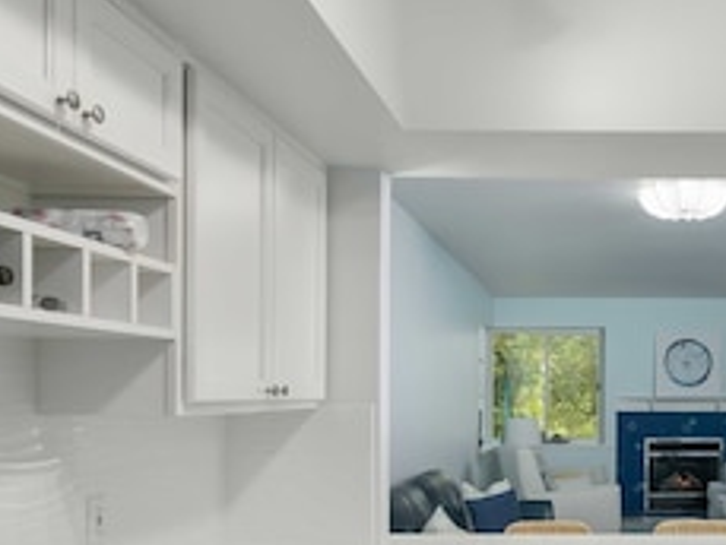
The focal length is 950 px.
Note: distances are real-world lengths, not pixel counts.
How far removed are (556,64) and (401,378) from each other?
3.02 meters

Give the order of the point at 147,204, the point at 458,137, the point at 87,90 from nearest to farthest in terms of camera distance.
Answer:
1. the point at 87,90
2. the point at 147,204
3. the point at 458,137

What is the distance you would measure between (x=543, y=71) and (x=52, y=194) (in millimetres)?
1203

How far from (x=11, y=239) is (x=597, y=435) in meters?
8.38

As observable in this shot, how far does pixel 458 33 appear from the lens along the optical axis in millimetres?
2591

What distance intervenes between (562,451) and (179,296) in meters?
7.84

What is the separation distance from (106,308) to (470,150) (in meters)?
1.23

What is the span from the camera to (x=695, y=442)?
8949 millimetres

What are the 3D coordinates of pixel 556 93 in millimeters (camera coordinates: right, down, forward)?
(515, -464, 2507)

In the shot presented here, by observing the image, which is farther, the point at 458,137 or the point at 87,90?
the point at 458,137

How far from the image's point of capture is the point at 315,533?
290 centimetres

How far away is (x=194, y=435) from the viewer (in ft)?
9.22

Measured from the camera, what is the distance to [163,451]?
104 inches

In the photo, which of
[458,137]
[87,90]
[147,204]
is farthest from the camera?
[458,137]

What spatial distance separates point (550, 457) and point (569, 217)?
3836mm

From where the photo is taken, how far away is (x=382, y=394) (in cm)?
294

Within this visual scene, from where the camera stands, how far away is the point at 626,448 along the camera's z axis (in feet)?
30.0

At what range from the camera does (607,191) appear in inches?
214

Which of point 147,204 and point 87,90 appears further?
point 147,204

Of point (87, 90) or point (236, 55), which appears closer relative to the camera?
point (87, 90)

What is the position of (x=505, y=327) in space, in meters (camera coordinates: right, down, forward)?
(1.44, 0.56, 9.42)

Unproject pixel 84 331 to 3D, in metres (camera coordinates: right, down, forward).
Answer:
(-0.44, 0.11, 1.76)

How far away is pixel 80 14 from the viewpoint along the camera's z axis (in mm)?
1723
